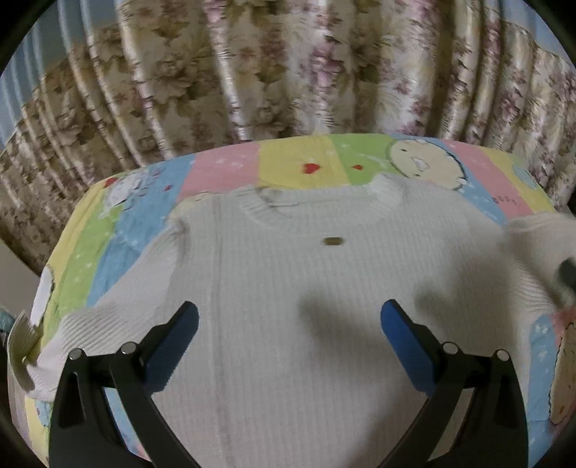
**Please report the distance between the lens and pixel (337,225). Use a full sentence.**
Pixel (337,225) sits 8 inches from the camera.

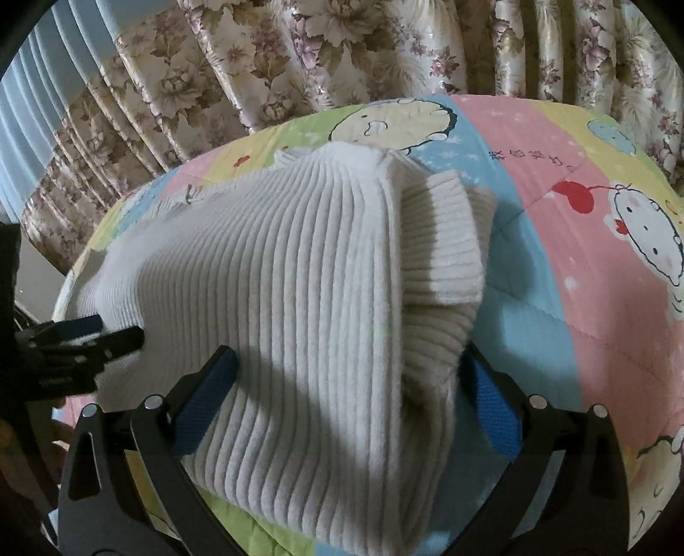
**Please report the distance between the lens and pixel (267,63). Use a full sentence.**
Pixel (267,63) sits 17 inches from the camera.

